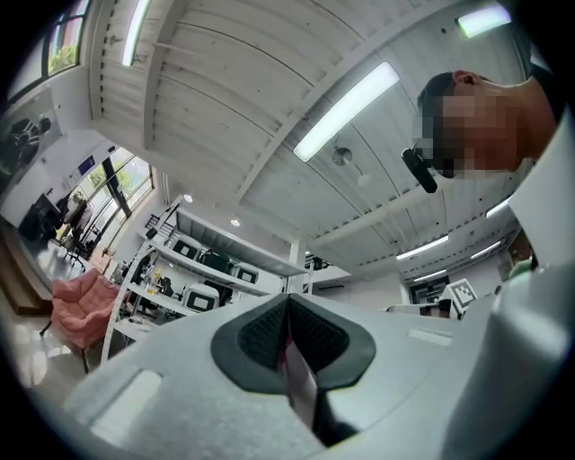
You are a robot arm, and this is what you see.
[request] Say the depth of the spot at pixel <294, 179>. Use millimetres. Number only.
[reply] 2039
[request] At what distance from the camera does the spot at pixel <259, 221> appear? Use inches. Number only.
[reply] 101.5
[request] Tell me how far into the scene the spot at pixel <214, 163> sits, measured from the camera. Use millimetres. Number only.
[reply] 1955
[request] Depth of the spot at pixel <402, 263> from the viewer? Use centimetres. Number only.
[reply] 364.9
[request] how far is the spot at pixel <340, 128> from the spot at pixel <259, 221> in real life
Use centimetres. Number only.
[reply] 201.0
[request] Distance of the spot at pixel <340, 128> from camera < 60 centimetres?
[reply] no
